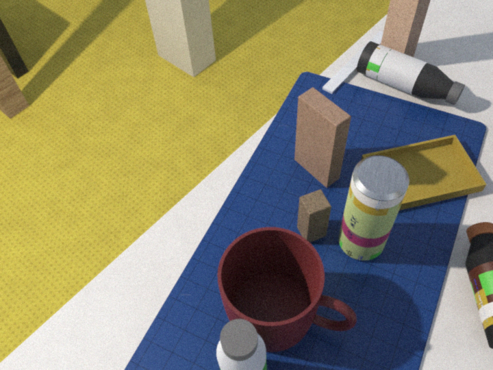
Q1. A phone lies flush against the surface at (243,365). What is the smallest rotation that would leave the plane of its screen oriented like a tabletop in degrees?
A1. ~72 degrees

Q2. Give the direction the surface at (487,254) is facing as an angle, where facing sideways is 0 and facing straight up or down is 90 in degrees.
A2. ~62 degrees

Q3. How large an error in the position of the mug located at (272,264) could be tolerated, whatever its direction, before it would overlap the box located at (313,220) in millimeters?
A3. ~42 mm

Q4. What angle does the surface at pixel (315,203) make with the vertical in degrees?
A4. ~90 degrees

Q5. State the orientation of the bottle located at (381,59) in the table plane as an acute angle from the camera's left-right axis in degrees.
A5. ~35 degrees

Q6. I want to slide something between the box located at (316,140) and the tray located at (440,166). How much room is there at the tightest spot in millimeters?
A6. ~36 mm

